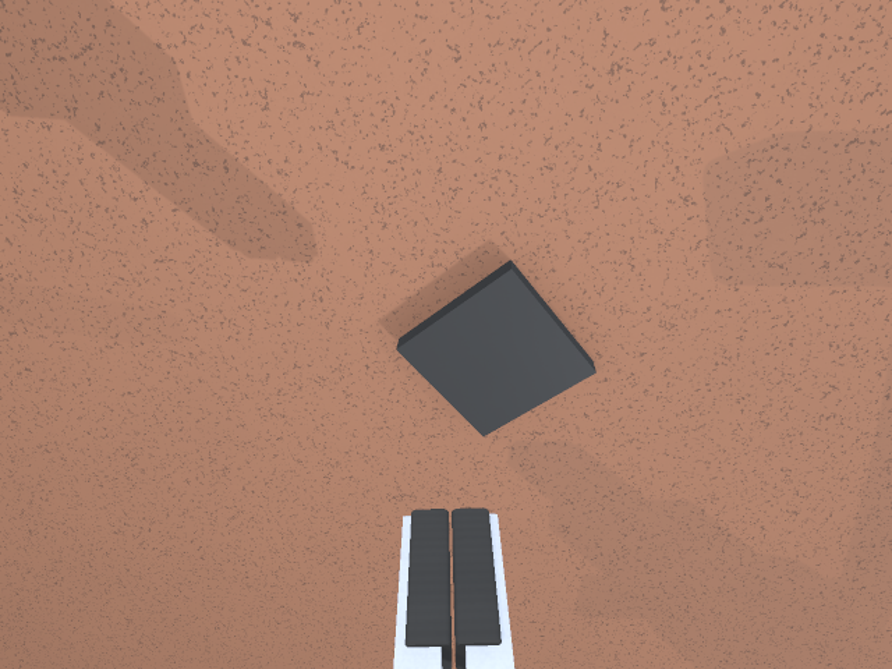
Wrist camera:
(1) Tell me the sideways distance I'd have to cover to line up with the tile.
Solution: 16 mm right.
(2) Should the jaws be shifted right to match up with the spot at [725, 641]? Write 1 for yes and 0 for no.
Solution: 1
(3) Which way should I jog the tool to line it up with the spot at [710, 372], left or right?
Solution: Right, I think.
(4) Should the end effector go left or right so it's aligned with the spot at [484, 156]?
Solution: Easy: right.
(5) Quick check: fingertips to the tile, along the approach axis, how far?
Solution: Still 54 mm.
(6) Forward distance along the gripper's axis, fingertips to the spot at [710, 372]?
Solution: 54 mm in the pointing direction.
